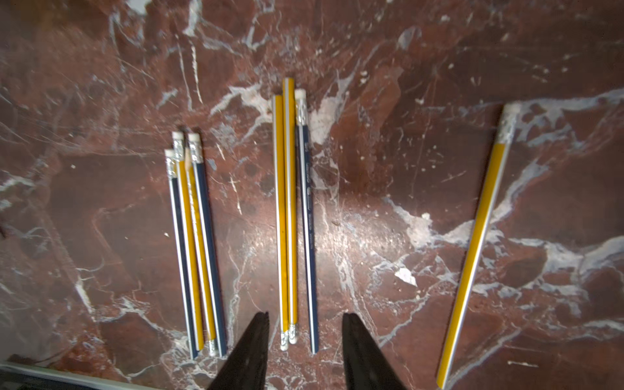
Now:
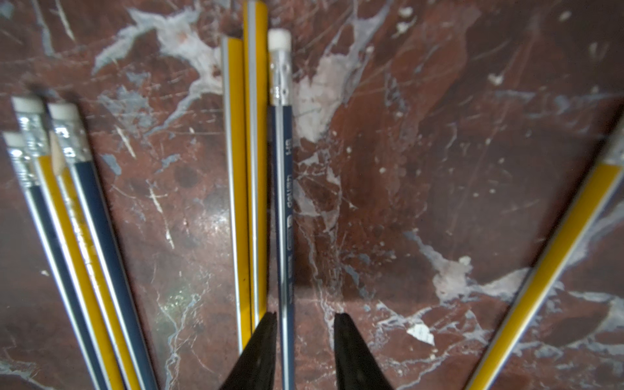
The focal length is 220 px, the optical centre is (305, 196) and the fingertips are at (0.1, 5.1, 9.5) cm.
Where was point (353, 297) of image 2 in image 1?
[353, 247]
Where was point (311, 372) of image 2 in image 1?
[329, 311]
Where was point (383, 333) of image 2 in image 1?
[378, 276]
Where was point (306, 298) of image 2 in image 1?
[322, 248]
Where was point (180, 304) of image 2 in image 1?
[242, 255]
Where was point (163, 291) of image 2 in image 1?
[233, 245]
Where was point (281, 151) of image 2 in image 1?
[302, 149]
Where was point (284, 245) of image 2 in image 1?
[306, 207]
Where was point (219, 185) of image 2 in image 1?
[268, 173]
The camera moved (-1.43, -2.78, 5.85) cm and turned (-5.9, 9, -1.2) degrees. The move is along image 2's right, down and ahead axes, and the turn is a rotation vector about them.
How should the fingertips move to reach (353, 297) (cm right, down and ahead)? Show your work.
Match in image 1: (353, 247)
Lens distortion: small
Without the rotation = (353, 247) rotated by (5.9, -9, 1.2) degrees = (316, 223)
Parallax in y = 223 - 297 = -74 px
Pixels from centre = 223 - 196 = 27 px
Depth = (focal length × move down - pixels from centre × move ahead) / parallax = (220 × (-2.78) - 27 × 5.85) / (-74) = (-611.6 - 157.95) / (-74) = -769.55 / (-74) = 10.4 cm
Right of the camera ≈ 2.3 cm
Down from the camera ≈ 4.5 cm
Offset = (right, down, depth) - fingertips = (2.3, 4.5, 10.4) - (0.1, 5.1, 9.5) = (2.2, -0.6, 0.9) cm
Between the fingers? maybe
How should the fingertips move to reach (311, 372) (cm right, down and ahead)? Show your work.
Match in image 1: (329, 311)
Lens distortion: small
Without the rotation = (329, 311) rotated by (5.9, -9, 1.2) degrees = (292, 283)
Parallax in y = 283 - 372 = -89 px
Pixels from centre = 283 - 196 = 87 px
Depth = (focal length × move down - pixels from centre × move ahead) / parallax = (220 × (-2.78) - 87 × 5.85) / (-89) = (-611.6 - 508.95) / (-89) = -1120.55 / (-89) = 12.6 cm
Right of the camera ≈ 0.4 cm
Down from the camera ≈ 9.5 cm
Offset = (right, down, depth) - fingertips = (0.4, 9.5, 12.6) - (0.1, 5.1, 9.5) = (0.3, 4.4, 3.1) cm
Between the fingers? no
